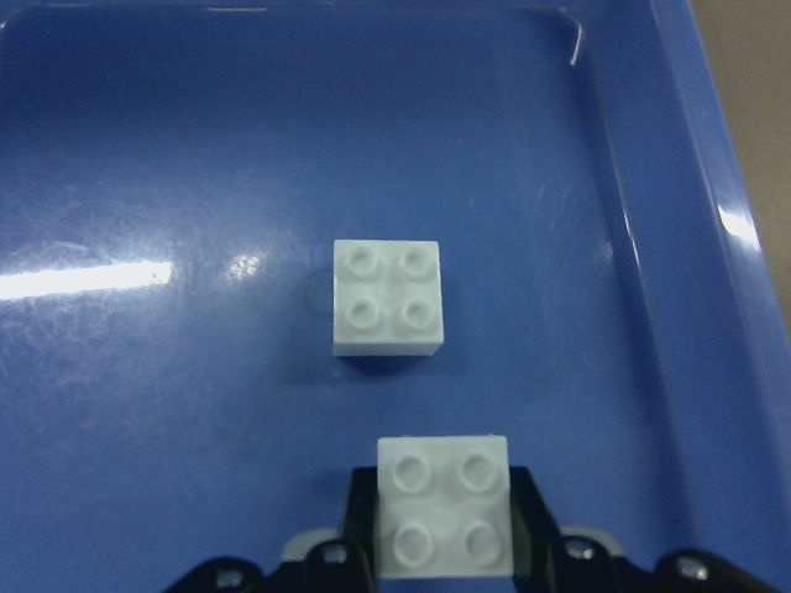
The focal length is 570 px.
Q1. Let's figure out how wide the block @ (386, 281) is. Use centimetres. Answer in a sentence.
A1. The true width of the block @ (386, 281) is 3.1 cm.

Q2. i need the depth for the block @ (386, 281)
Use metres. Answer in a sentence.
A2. The z-distance from the camera to the block @ (386, 281) is 0.169 m.

